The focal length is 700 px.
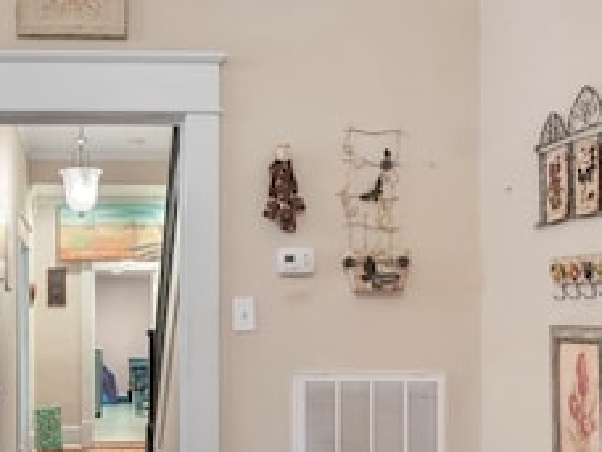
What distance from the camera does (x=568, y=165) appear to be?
2351 mm

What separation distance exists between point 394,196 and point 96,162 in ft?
13.5

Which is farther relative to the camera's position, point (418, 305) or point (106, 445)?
point (106, 445)

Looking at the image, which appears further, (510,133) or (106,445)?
(106,445)

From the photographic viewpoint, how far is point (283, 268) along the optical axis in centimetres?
256

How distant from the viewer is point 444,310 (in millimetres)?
2715

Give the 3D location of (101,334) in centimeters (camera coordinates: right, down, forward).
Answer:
(-261, 141, 883)

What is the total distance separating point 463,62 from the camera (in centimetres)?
283

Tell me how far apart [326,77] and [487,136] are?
590mm

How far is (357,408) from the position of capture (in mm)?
2578

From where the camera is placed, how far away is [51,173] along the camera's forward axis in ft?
19.8

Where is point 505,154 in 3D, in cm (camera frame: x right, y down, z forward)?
(62, -22, 266)

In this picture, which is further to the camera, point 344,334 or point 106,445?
point 106,445

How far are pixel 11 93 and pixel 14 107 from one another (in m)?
0.05

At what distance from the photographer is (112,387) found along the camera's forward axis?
8554mm

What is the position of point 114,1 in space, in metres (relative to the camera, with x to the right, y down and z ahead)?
(-0.66, -0.78, 2.47)

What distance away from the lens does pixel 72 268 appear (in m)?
6.26

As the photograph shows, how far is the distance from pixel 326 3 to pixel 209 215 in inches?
33.7

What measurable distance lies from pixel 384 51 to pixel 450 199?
1.88 feet

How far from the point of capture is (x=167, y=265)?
14.5 feet

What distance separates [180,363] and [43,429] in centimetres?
401
